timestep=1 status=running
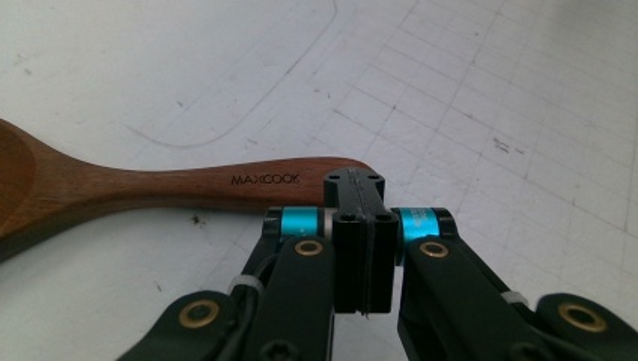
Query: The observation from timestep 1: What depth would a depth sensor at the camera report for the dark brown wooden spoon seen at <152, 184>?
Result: 12.2 cm.
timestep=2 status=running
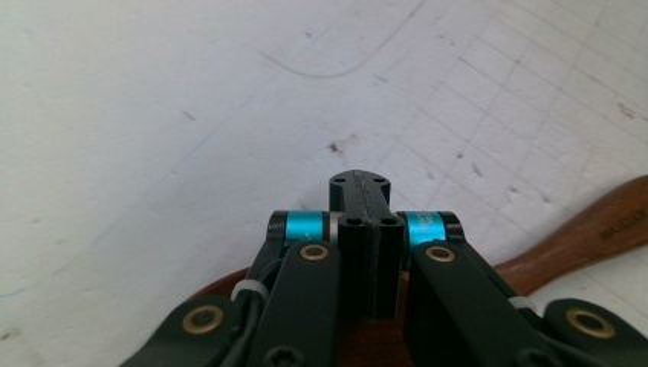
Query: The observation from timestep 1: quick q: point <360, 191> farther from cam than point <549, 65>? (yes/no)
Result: No.
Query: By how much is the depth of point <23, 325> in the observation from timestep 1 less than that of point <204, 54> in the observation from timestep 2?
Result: 3.5 cm.
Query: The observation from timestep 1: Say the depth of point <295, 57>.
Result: 17.4 cm.
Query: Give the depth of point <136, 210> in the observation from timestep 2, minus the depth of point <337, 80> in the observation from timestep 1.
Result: -5.8 cm.
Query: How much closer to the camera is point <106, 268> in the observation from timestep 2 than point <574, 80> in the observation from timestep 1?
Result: 8.9 cm.
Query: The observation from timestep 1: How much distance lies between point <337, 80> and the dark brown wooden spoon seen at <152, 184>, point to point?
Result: 10.1 cm.
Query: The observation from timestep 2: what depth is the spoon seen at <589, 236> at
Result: 11.3 cm.
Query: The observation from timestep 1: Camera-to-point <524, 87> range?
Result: 18.4 cm.
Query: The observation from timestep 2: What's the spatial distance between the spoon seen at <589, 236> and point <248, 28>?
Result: 15.6 cm.
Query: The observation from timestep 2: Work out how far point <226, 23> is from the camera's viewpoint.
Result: 14.7 cm.
